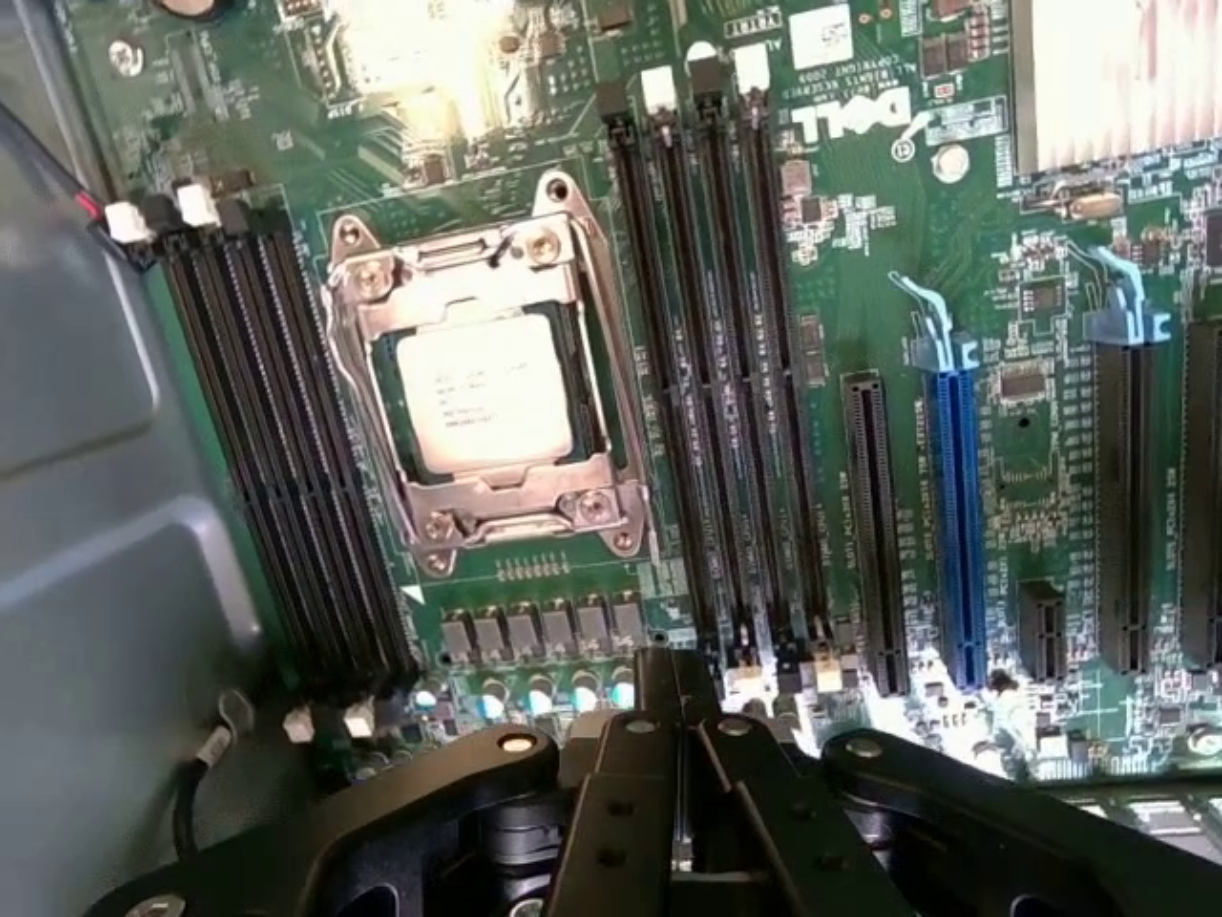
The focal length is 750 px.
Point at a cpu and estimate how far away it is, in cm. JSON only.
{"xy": [482, 392], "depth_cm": 19.5}
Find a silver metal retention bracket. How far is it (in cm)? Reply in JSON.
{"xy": [365, 308], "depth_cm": 19.4}
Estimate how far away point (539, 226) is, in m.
0.184
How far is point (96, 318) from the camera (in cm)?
19.3
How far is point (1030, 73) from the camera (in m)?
0.159
